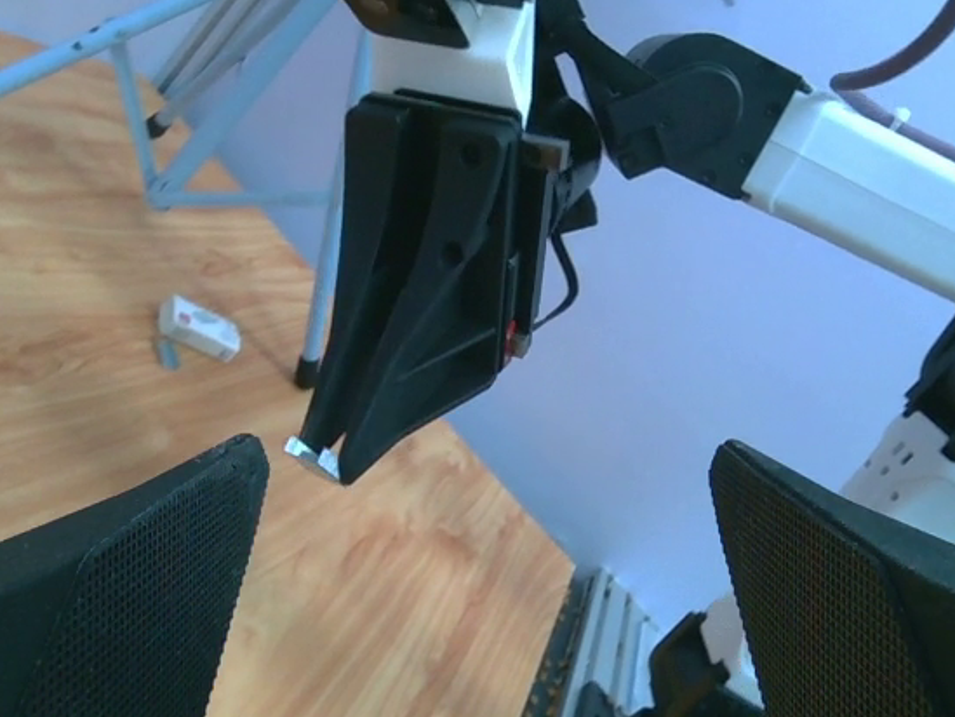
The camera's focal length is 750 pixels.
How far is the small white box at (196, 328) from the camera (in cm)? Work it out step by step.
Physical span ~ 6.0 cm
Opposite edges: (160, 311), (239, 348)
Span in the image = sqrt((239 - 160)**2 + (348 - 311)**2) = 87 px
Depth = focal length * physical span / span in the image = 750 * 6.0 / 87 = 51.7 cm
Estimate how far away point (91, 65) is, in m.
0.736
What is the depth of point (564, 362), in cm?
79.5
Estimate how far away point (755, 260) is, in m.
0.731
